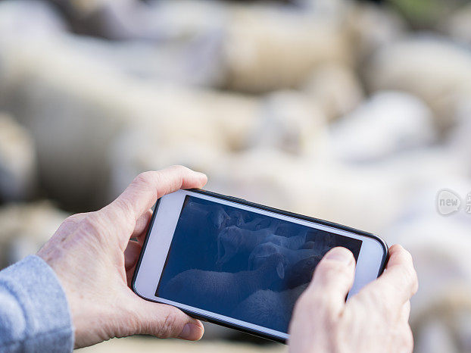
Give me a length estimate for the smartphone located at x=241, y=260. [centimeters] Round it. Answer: 13 cm
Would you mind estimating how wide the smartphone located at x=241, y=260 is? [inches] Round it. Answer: 3 in
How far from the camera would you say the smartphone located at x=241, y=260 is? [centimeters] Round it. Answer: 51 cm
